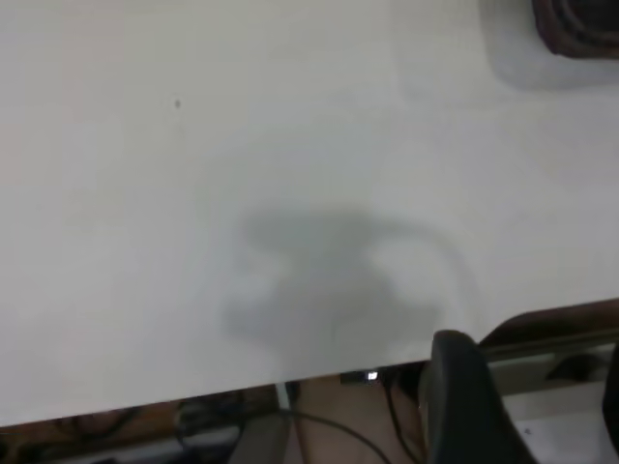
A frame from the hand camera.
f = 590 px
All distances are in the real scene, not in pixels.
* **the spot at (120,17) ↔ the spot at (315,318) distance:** 28.1 centimetres
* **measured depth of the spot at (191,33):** 46.5 centimetres
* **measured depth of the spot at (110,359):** 47.6 centimetres
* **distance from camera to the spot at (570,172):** 45.5 centimetres
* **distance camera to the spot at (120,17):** 46.7 centimetres
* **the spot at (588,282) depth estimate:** 45.7 centimetres
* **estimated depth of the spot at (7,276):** 47.8 centimetres
